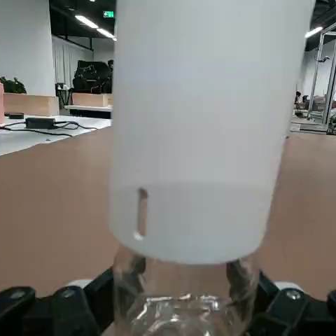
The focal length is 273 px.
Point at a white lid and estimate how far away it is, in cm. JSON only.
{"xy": [200, 126], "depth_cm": 8.2}
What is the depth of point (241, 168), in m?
0.089
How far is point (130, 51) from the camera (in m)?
0.082
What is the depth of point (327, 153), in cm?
79.0
